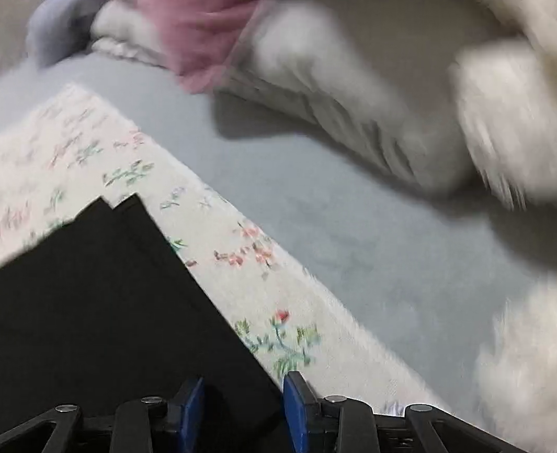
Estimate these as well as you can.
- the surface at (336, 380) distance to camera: 5.8 inches
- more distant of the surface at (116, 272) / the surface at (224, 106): the surface at (224, 106)
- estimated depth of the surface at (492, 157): 5.8 inches
